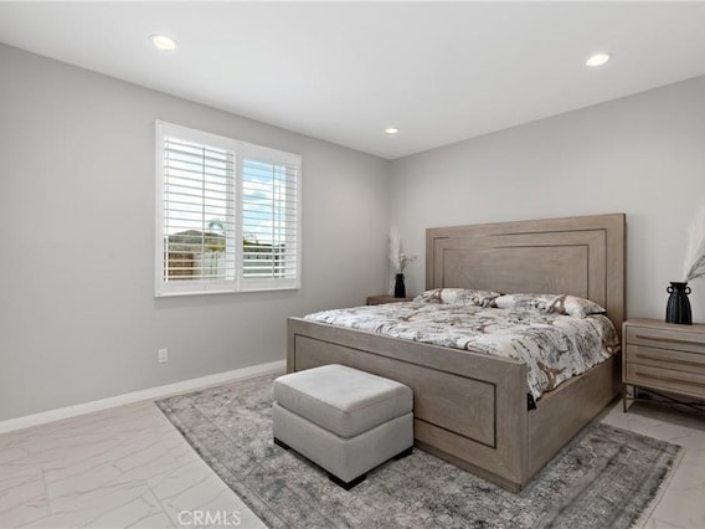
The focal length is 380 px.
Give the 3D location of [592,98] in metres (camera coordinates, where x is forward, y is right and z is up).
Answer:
(3.45, 2.16, 1.49)

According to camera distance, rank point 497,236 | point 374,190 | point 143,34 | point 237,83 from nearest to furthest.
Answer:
1. point 143,34
2. point 237,83
3. point 497,236
4. point 374,190

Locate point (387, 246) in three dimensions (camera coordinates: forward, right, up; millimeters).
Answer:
(5381, 498, 258)

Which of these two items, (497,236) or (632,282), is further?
(497,236)

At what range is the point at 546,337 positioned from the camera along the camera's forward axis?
7.82ft

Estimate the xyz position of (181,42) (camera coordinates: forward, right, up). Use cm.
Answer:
(251, -116, 150)

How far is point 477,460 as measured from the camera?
6.68ft

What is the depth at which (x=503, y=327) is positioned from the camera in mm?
2603

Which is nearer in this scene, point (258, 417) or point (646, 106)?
point (258, 417)

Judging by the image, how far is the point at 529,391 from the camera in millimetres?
1949

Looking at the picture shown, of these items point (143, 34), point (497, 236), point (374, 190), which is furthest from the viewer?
point (374, 190)

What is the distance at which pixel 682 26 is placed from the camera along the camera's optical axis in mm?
2432

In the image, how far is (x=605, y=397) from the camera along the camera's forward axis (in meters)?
2.95

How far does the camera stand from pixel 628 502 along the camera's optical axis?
73.4 inches

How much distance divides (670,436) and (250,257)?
3.65 m

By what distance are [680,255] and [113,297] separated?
4.63m

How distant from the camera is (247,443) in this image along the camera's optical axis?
93.0 inches

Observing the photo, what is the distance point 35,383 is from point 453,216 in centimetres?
432

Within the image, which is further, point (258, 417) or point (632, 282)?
point (632, 282)

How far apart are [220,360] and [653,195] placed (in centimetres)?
416

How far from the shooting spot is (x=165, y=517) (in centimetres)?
171

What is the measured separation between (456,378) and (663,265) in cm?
241

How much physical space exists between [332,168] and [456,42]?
2.33m
